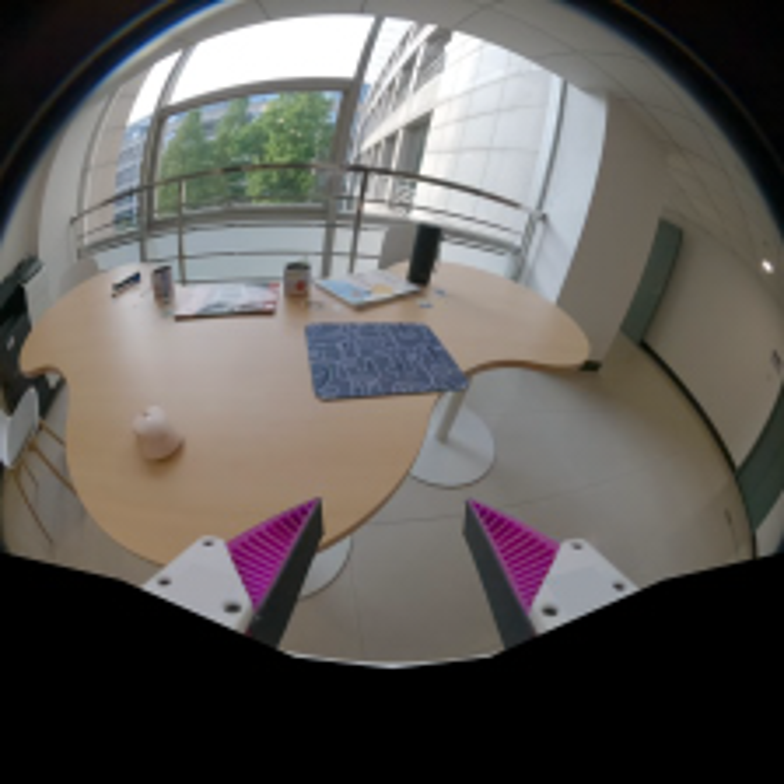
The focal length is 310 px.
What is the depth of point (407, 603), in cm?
89.4
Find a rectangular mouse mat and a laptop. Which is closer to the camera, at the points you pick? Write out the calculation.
Rectangular mouse mat: pixel (383, 358), depth ≈ 61.7 cm
Laptop: pixel (376, 288), depth ≈ 88.1 cm
Comparison: 61.7 < 88.1
Closer: rectangular mouse mat
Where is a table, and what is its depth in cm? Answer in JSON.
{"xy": [211, 439], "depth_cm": 39.5}
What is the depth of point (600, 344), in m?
2.290
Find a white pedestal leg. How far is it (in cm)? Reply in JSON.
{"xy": [460, 439], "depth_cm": 153.2}
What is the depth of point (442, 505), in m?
1.242
